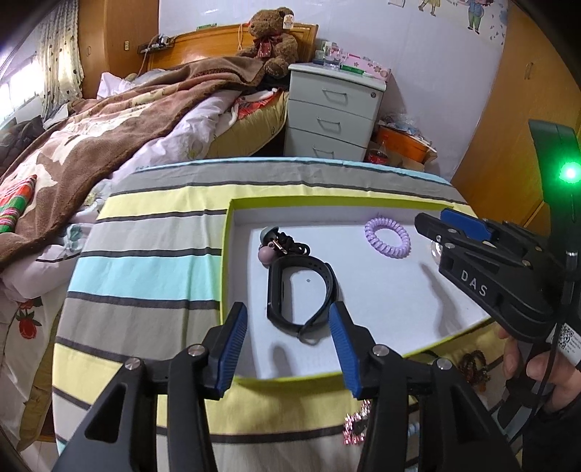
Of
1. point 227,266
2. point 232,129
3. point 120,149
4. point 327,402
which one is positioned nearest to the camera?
point 327,402

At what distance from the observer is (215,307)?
0.537 feet

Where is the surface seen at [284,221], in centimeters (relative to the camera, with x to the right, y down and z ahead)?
(-0.3, -2.8, 22.0)

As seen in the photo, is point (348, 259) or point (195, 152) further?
point (195, 152)

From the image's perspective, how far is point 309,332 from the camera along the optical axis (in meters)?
0.158

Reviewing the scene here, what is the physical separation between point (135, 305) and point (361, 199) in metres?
0.236

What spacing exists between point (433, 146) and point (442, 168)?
0.554ft

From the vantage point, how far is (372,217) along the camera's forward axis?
0.765 ft

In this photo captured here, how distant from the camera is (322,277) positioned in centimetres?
18.7

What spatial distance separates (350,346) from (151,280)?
17.2 cm

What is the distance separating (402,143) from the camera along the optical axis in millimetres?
962

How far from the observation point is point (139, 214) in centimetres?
21.8

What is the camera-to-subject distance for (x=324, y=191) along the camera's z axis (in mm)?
266

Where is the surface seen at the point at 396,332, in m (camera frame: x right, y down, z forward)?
(0.091, 0.069, 0.162)

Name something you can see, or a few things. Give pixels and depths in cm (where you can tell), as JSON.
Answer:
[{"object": "black wristband", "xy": [275, 291], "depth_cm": 15.7}, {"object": "purple coil hair tie", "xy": [388, 254]}]

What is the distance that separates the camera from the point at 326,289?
17.7 cm

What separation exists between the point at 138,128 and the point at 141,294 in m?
0.645

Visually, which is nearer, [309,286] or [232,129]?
[309,286]
